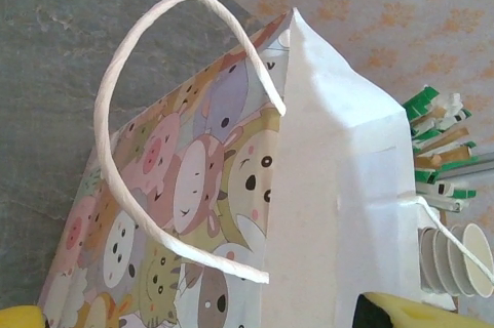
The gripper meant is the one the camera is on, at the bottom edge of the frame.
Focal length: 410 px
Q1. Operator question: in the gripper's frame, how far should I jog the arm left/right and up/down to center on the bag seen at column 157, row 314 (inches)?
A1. Left: 0.7 in; down: 3.1 in

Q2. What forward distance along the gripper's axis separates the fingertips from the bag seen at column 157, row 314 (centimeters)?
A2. 7.4 cm

